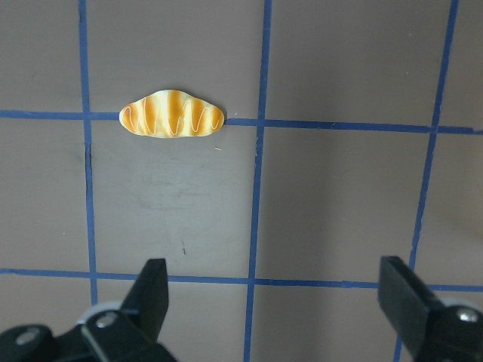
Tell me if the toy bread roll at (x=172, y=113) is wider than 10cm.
No.
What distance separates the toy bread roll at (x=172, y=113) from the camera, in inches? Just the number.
17.3
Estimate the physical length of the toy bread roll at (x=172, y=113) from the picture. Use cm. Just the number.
13.2
